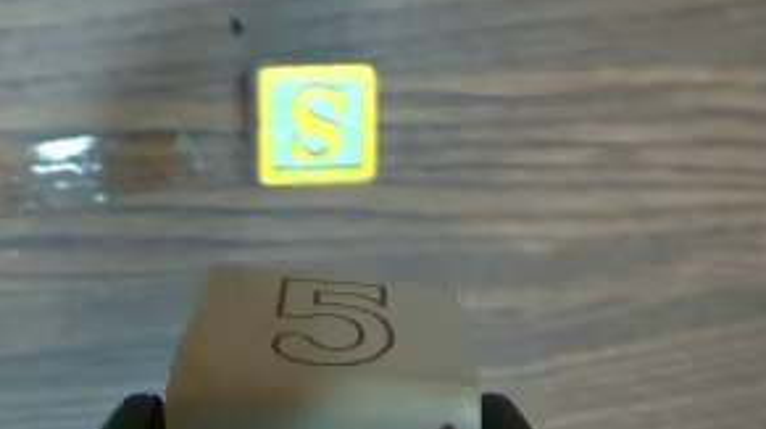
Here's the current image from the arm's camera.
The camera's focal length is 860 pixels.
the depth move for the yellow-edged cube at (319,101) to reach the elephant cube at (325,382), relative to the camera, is closer
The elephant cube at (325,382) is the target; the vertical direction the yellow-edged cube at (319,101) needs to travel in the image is down.
